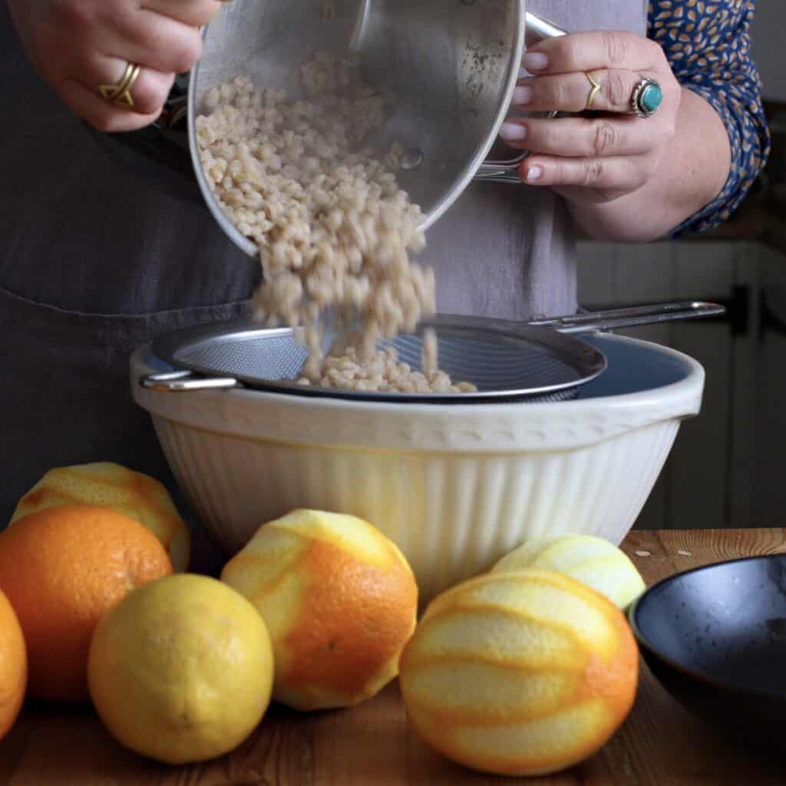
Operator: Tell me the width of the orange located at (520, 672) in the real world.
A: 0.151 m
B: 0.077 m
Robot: B
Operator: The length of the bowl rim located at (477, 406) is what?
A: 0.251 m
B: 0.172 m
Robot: A
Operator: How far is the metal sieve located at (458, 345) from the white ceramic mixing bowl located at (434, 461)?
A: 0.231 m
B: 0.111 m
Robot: A
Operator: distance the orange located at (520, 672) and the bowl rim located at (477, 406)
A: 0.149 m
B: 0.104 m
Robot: A
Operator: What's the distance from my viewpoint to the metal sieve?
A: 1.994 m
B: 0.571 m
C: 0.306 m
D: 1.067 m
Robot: D
